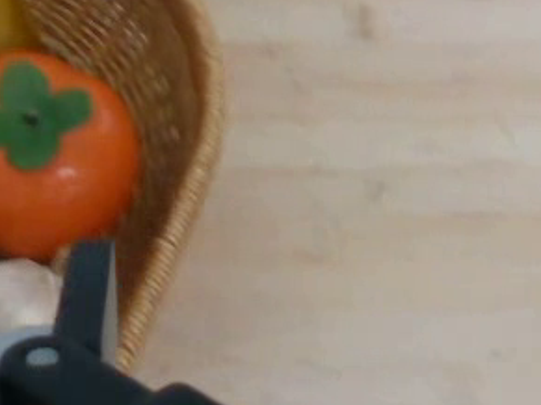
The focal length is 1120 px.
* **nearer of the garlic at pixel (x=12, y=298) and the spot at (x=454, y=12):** the garlic at pixel (x=12, y=298)
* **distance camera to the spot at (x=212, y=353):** 48.9 centimetres
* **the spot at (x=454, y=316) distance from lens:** 50.9 centimetres
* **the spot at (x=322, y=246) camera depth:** 52.0 centimetres
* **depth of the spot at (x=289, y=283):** 50.9 centimetres
